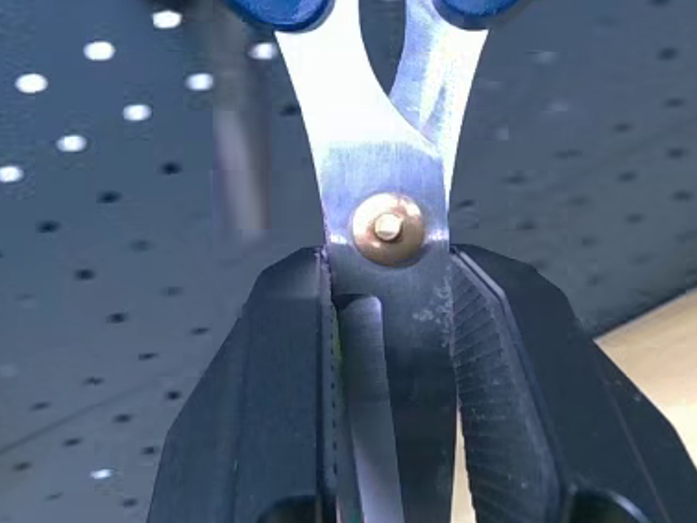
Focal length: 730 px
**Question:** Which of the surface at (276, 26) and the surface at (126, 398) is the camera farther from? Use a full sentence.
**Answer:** As for the surface at (276, 26) and the surface at (126, 398), the farther away is the surface at (126, 398).

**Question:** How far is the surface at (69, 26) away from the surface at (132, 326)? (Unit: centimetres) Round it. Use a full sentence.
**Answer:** The straight-line distance between the surface at (69, 26) and the surface at (132, 326) is 12 cm.

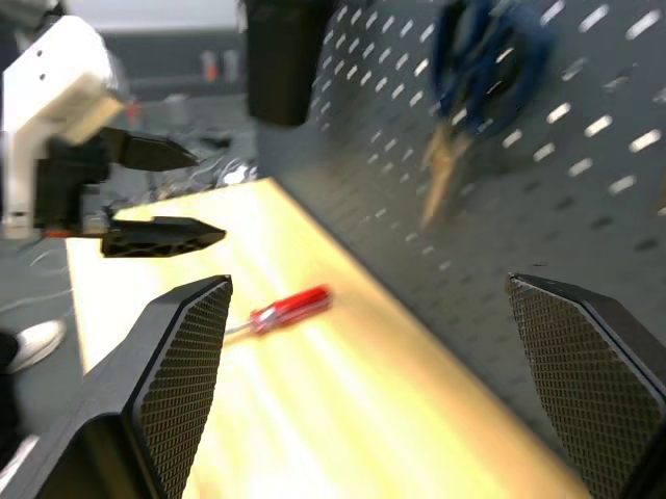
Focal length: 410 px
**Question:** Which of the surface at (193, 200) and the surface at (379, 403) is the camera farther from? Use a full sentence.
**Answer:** As for the surface at (193, 200) and the surface at (379, 403), the farther away is the surface at (193, 200).

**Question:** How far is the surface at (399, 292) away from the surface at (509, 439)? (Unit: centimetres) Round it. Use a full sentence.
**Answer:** The straight-line distance between the surface at (399, 292) and the surface at (509, 439) is 16 cm.

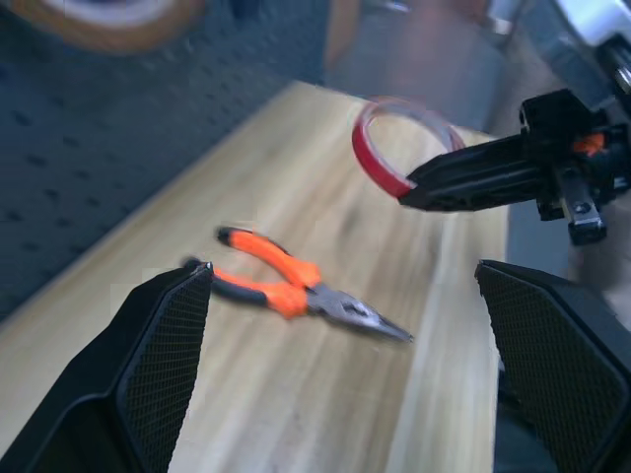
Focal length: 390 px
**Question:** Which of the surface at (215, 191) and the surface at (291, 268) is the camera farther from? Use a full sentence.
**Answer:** As for the surface at (215, 191) and the surface at (291, 268), the farther away is the surface at (215, 191).

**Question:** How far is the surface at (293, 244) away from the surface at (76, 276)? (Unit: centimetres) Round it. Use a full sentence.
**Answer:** The straight-line distance between the surface at (293, 244) and the surface at (76, 276) is 15 cm.

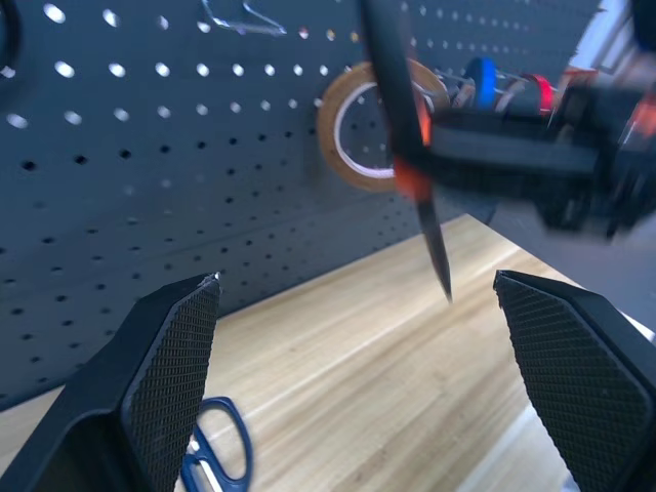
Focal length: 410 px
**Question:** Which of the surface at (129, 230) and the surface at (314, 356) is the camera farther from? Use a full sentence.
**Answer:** As for the surface at (129, 230) and the surface at (314, 356), the farther away is the surface at (314, 356).

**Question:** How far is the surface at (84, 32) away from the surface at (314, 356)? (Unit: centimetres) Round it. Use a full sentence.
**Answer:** The straight-line distance between the surface at (84, 32) and the surface at (314, 356) is 29 cm.

